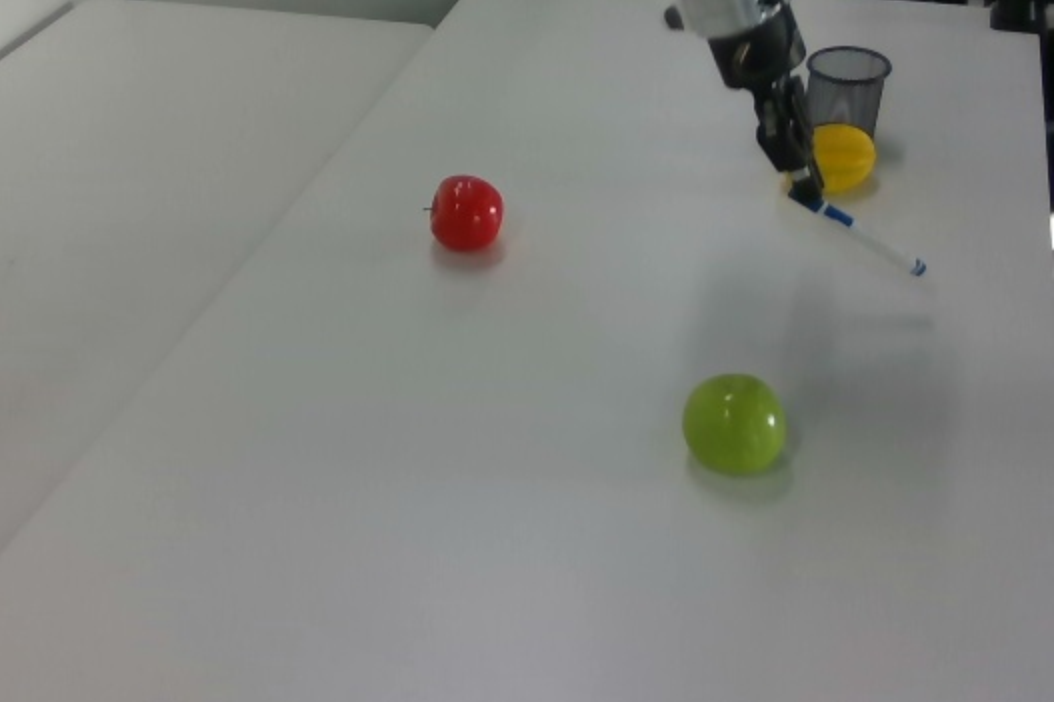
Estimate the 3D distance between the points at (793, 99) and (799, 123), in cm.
2.3
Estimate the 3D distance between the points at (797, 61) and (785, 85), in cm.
3.7
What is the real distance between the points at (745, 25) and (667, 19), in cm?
10.7
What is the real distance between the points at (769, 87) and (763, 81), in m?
0.008
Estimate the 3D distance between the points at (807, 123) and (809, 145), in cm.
2.2
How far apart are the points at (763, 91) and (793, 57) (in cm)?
3.7
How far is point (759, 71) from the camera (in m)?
1.053
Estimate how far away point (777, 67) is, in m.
1.050
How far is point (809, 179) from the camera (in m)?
1.103
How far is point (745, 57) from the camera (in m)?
1.052
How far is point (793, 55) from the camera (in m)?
1.051
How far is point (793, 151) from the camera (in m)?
1.063
